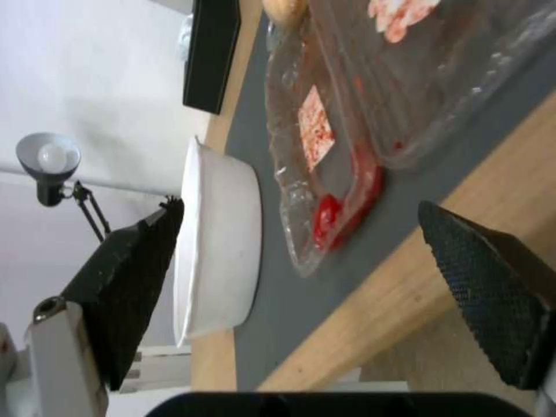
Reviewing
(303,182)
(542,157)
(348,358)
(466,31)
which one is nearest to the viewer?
(542,157)

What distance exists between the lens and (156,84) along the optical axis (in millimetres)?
801

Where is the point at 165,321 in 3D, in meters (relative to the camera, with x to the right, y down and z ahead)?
(-0.439, 0.344, 1.096)

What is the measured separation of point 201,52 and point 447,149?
0.597 meters

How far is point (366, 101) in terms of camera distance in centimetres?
19.2

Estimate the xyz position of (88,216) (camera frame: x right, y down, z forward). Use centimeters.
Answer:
(-55.9, 3.0, 82.9)

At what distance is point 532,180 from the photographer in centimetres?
11.6

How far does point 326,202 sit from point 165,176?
925 millimetres

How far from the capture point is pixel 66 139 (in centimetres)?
76.0

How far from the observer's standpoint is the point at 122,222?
1067 millimetres

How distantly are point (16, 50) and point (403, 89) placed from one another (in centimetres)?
90.7

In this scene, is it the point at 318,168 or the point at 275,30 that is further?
the point at 275,30

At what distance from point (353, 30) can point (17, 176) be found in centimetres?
111.1

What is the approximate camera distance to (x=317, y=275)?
0.834 feet

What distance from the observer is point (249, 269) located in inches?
14.16

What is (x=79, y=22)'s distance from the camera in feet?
2.209

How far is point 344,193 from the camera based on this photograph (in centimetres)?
21.2

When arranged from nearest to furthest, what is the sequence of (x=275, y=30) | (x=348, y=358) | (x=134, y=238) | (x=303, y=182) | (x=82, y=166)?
(x=134, y=238) → (x=348, y=358) → (x=303, y=182) → (x=275, y=30) → (x=82, y=166)

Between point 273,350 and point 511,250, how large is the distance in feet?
0.911

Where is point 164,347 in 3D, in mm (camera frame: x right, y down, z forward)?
(-406, 387, 1006)

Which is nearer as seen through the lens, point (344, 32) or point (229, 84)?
point (344, 32)

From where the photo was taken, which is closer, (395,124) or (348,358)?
(395,124)

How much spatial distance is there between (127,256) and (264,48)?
403 millimetres
